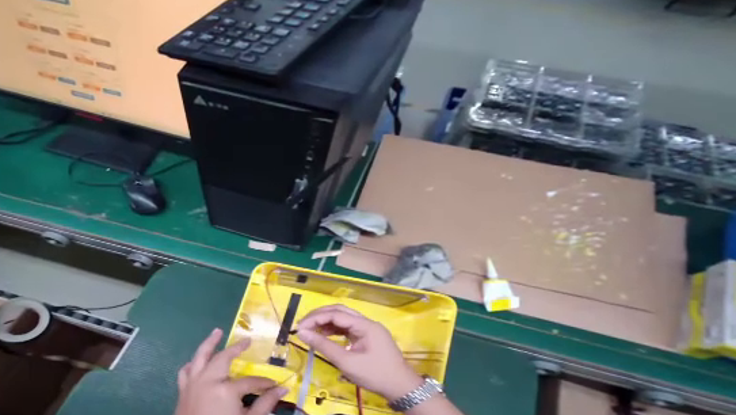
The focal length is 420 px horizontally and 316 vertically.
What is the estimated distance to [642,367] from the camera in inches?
27.99

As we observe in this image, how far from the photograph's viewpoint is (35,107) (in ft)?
2.522

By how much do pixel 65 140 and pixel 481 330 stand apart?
86.8 cm

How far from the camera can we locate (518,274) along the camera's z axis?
75.1 centimetres

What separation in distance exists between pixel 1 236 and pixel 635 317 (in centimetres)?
183.5

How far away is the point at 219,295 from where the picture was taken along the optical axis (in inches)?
24.09

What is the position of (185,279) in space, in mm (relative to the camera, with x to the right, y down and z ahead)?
(-287, 147, 621)

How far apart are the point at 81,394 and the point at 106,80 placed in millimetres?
613

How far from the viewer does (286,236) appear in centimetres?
62.2

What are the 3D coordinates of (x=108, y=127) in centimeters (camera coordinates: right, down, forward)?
(-50.5, -21.6, 78.5)

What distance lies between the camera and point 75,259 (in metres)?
1.406

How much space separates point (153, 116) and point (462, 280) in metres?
0.595

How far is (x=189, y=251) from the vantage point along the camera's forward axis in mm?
649

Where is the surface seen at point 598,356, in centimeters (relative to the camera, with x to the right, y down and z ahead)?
(33.7, 30.0, 70.3)

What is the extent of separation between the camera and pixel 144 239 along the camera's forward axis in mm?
644

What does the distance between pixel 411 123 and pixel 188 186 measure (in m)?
1.489

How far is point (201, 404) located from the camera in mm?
324
